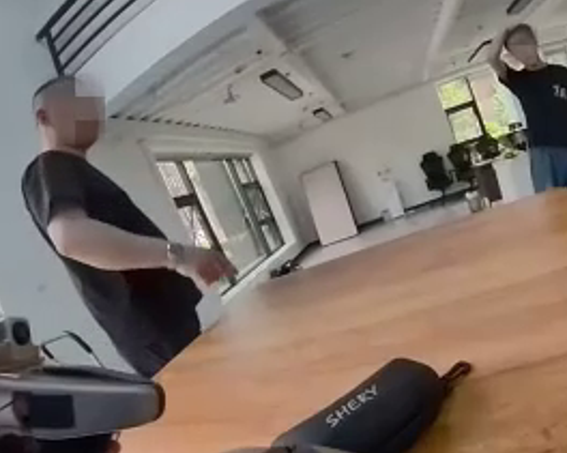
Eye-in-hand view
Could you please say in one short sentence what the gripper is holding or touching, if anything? The gripper does not appear to be holding anything in view.
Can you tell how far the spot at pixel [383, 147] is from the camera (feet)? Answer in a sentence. In this image, the depth of the spot at pixel [383, 147] is roughly 18.4 feet.
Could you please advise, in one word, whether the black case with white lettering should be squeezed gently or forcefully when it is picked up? Gently
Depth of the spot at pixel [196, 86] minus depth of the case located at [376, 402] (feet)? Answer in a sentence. Depth-wise, the spot at pixel [196, 86] exceeds the case located at [376, 402] by 9.9 feet.
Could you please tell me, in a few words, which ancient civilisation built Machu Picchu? The Inca civilisation
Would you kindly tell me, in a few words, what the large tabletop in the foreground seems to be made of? Wood, or a wood-look material
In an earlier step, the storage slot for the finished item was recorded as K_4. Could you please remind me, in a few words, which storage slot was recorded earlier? Slot K_4
